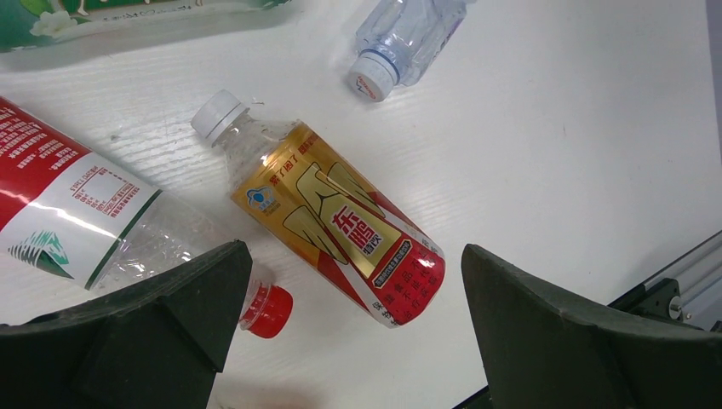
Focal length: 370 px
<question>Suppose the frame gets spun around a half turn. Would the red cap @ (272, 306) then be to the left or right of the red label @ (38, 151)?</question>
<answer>left</answer>
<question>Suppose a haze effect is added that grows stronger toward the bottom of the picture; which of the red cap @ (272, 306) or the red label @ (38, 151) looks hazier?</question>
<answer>the red cap</answer>
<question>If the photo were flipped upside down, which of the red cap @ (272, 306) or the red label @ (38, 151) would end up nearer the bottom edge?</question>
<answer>the red label</answer>
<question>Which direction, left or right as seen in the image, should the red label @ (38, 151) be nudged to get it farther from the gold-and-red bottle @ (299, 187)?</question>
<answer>left</answer>
